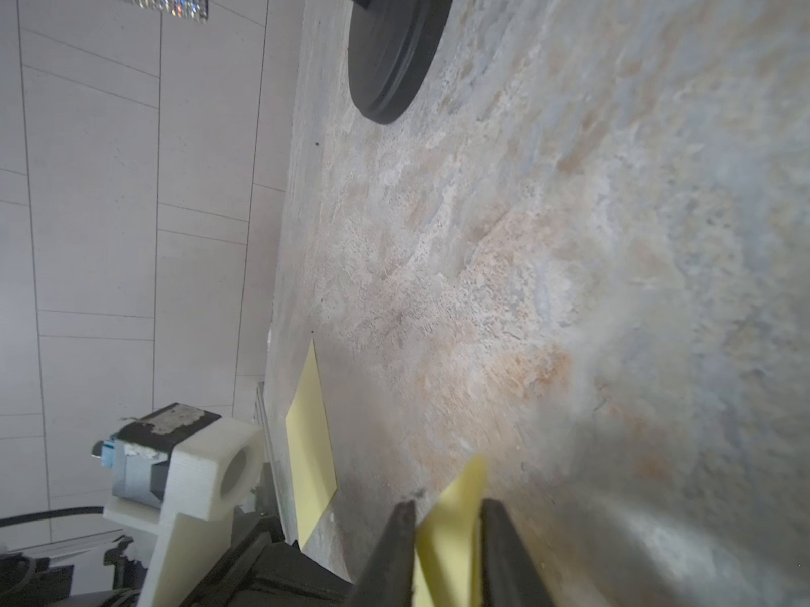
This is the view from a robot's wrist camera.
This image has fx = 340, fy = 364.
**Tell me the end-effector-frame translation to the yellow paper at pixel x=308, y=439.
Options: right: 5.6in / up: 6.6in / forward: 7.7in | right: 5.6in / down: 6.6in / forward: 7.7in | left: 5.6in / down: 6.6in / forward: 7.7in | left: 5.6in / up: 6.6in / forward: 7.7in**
left: 5.6in / down: 6.6in / forward: 7.7in

